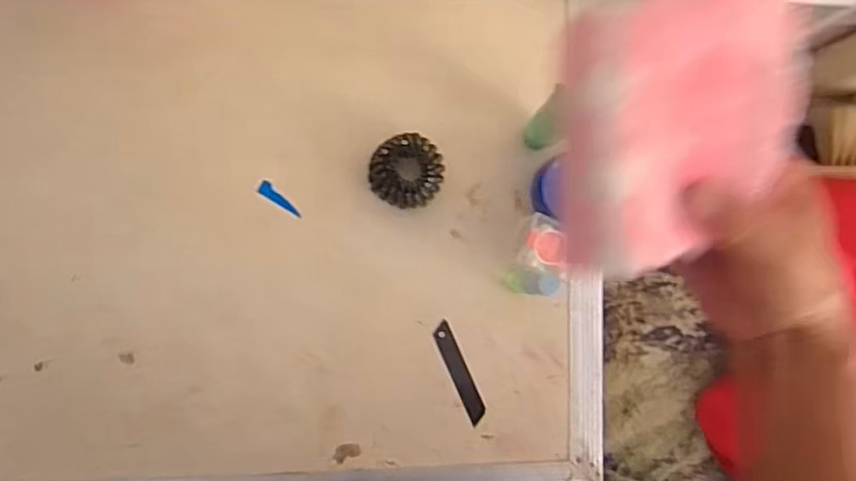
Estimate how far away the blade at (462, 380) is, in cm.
60.6
